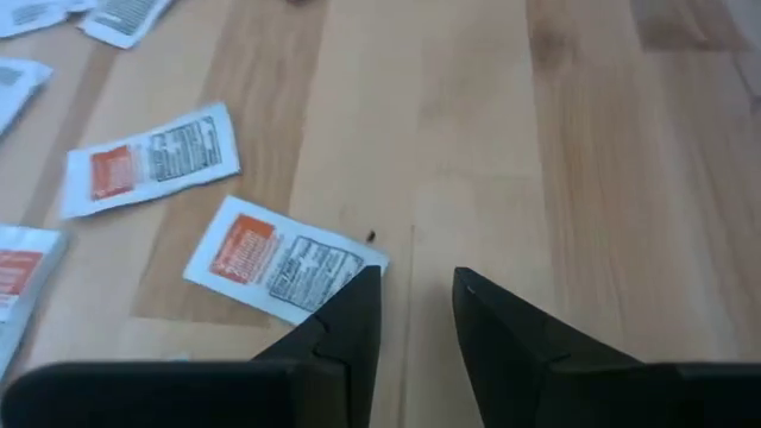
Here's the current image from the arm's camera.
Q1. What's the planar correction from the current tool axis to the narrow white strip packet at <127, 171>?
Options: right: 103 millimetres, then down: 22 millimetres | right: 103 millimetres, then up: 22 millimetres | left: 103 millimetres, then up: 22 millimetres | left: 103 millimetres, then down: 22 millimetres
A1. left: 103 millimetres, then up: 22 millimetres

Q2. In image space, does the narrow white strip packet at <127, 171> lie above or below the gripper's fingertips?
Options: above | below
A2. above

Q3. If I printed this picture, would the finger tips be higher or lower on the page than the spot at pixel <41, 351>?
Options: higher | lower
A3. higher

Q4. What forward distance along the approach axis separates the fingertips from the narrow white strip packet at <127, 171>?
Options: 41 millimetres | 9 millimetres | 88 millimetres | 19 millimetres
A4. 41 millimetres

